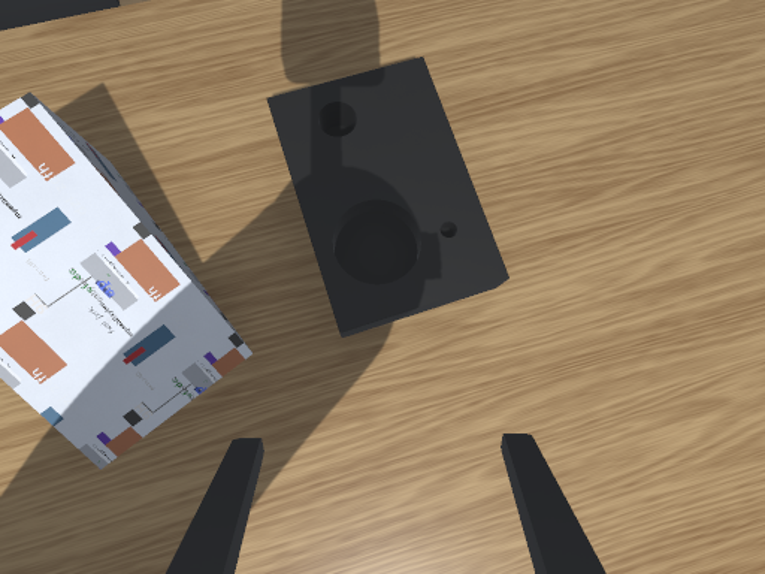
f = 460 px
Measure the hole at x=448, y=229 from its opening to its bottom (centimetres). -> 1 centimeter.
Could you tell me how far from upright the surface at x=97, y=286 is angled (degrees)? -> 65°.
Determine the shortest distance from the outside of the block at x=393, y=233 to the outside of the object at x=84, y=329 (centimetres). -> 5 centimeters.
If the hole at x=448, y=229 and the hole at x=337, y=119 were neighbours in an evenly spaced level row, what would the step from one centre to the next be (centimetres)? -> 8 centimeters.
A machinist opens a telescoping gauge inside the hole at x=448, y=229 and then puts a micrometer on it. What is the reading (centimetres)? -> 1 centimeter.
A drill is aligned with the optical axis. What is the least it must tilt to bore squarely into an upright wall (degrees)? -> 78°.
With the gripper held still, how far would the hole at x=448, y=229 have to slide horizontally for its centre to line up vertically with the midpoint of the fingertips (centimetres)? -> 10 centimeters.
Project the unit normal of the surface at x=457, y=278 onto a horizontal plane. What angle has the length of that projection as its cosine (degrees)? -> 90°.
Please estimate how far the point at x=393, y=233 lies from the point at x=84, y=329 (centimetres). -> 16 centimeters.
